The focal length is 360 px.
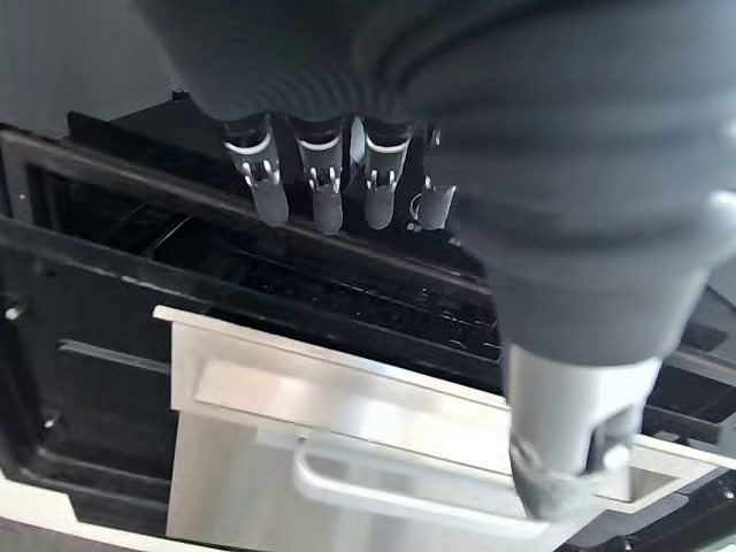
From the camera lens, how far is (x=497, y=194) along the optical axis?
2.45 inches

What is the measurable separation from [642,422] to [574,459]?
195 mm

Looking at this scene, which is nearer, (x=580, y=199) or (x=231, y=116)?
(x=580, y=199)

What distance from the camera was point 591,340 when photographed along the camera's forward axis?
0.067m

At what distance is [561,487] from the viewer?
9.1cm

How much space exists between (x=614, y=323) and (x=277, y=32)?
76 mm

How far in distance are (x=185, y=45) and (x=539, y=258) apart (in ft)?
0.247

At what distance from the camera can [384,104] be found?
72mm

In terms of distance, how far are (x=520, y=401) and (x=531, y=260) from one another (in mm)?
38

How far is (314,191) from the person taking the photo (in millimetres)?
163

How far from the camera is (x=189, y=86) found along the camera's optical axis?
0.079 m

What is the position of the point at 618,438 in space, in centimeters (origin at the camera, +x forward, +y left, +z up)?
(8.2, -5.7, -3.3)

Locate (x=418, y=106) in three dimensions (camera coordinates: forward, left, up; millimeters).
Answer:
(67, -9, 35)

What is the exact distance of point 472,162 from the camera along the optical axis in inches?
2.48

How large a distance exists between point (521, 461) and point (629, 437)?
0.026m

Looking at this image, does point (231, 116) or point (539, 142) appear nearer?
point (539, 142)

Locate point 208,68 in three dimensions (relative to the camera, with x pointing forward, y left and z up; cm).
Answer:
(7.1, 3.1, 4.4)

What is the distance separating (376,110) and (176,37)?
3.9 cm

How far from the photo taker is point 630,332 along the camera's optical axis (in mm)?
65

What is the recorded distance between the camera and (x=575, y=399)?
0.076 meters

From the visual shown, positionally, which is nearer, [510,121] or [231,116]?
[510,121]
